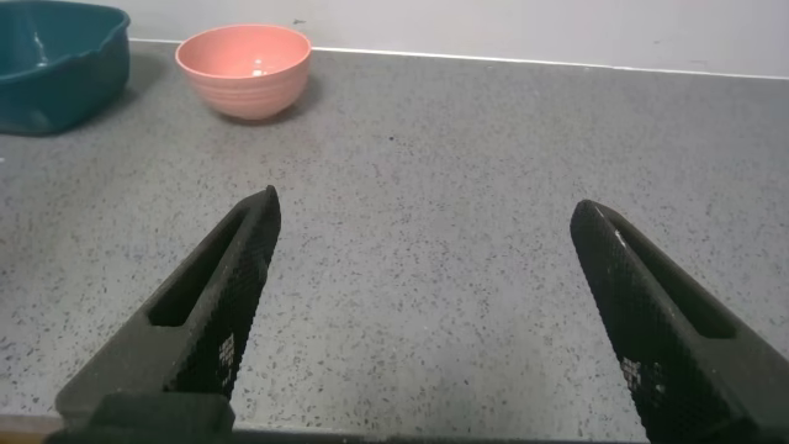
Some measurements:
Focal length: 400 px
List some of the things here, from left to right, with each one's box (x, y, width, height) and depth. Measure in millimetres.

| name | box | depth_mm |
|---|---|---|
| teal plastic basin | [0, 0, 129, 134] | 400 |
| pink bowl | [175, 25, 136, 95] | 511 |

